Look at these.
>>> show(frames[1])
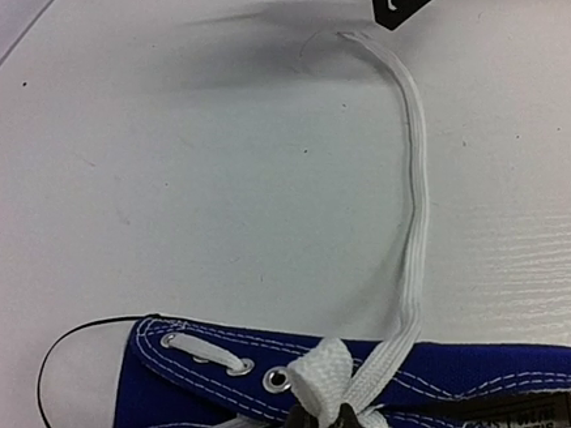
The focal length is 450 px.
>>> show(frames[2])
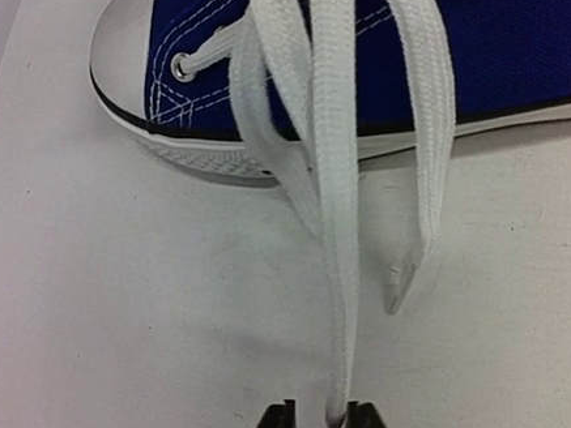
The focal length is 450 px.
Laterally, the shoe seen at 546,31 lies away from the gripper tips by 45 mm right.
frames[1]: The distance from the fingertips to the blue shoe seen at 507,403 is 63 mm.
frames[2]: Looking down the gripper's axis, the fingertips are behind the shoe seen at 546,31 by 25 mm.
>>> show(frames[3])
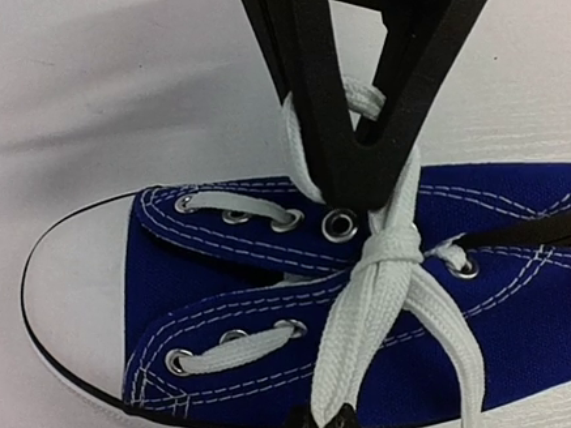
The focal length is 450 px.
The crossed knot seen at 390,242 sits 44 mm from the gripper's fingertips.
